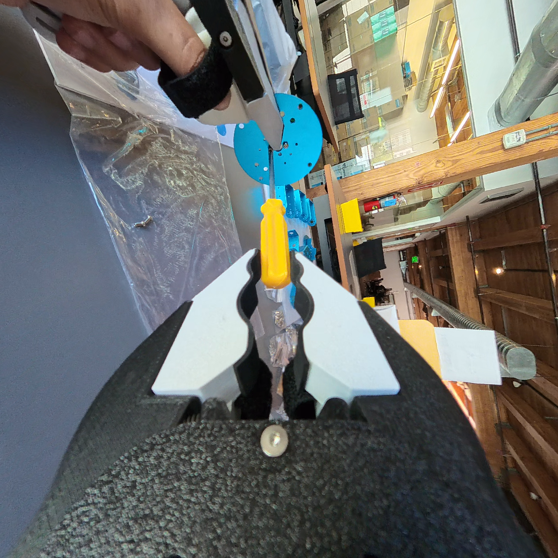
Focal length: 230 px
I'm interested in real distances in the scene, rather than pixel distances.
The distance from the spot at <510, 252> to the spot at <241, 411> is 6.7 m.
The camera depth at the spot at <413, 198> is 3.6 m.
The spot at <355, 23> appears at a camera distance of 3.9 m.
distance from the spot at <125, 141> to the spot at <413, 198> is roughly 4.2 m
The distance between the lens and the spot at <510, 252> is 4.9 m.
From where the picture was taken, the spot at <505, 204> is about 4.7 m away.
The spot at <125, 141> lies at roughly 0.2 m from the camera.
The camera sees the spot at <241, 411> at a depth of 0.3 m.
